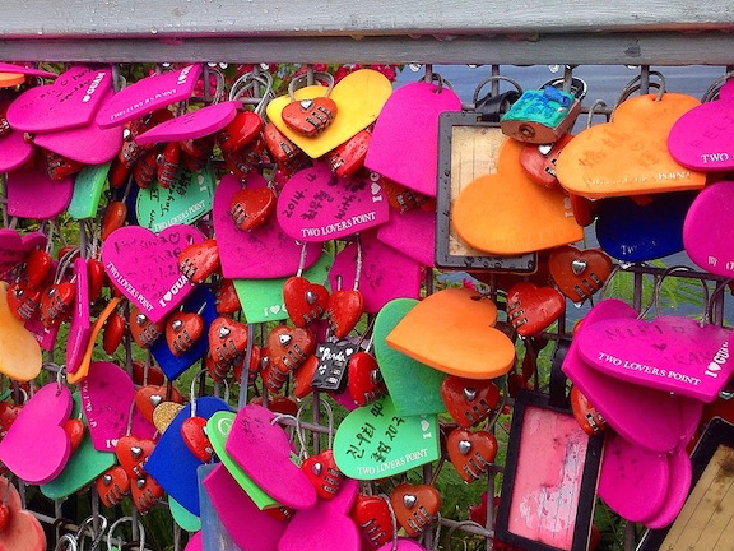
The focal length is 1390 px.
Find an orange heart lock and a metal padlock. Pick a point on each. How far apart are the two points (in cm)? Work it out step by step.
Orange heart lock: pixel (630, 152), depth ≈ 76.3 cm
Metal padlock: pixel (546, 111), depth ≈ 79.5 cm
Difference in the image plane ≈ 4.8 cm
Depth difference = 79.5 - 76.3 = 3.2 cm
Straight-line distance = sqrt(difference in the image plane^2 + depth difference^2) = sqrt(4.8^2 + 3.2^2) = 5.8 cm
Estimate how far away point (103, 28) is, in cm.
98.3
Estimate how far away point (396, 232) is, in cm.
87.9
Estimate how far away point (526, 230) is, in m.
0.799
